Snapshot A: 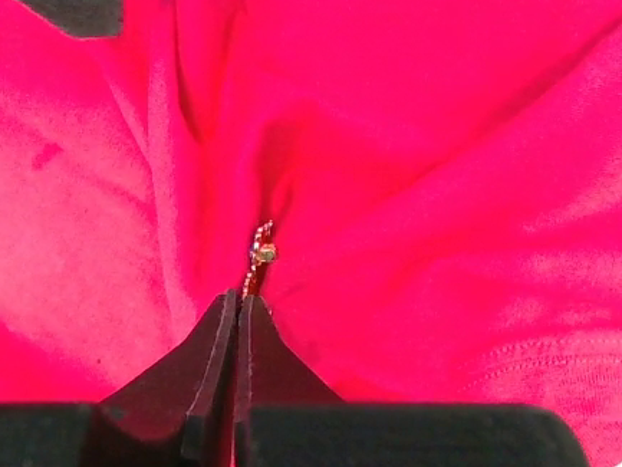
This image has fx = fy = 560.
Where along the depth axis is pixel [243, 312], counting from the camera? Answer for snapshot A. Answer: 12.9 cm.
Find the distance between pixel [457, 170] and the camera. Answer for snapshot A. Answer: 17.8 cm.
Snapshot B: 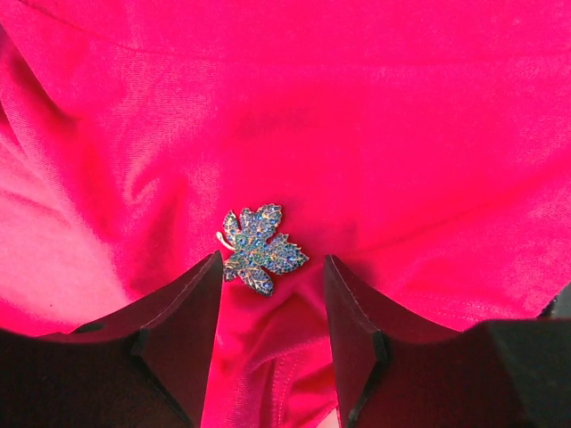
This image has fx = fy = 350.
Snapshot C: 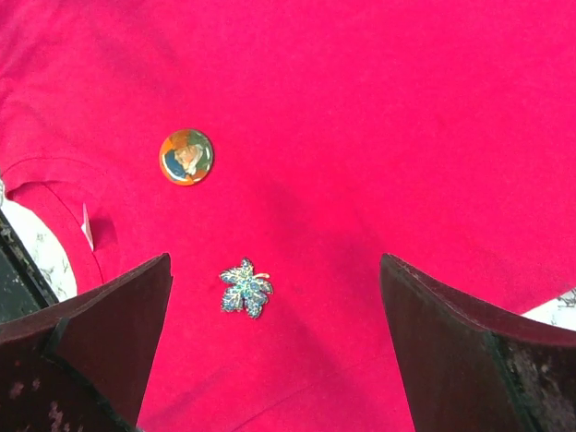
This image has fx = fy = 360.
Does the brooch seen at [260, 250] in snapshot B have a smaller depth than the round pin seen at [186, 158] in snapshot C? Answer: Yes.
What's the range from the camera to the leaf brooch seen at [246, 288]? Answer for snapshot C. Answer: 26.4 cm.
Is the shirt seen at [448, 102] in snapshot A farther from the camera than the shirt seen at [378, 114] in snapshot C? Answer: No.
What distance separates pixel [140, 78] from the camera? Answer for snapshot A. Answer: 17.4 cm.
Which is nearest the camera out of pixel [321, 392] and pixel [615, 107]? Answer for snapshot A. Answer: Pixel [321, 392].
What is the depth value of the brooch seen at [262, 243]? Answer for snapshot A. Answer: 17.9 cm.
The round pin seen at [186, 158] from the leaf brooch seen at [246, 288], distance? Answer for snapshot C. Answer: 10.9 cm.
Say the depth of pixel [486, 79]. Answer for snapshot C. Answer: 22.9 cm.
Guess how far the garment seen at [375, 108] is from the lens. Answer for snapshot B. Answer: 13.2 cm.
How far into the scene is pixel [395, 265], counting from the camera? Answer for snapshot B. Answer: 14.6 cm.
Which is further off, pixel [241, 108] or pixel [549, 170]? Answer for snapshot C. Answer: Pixel [241, 108].
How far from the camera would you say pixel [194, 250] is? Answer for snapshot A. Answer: 17.9 cm.
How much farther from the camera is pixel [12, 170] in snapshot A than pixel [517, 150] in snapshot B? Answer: 5.0 cm.
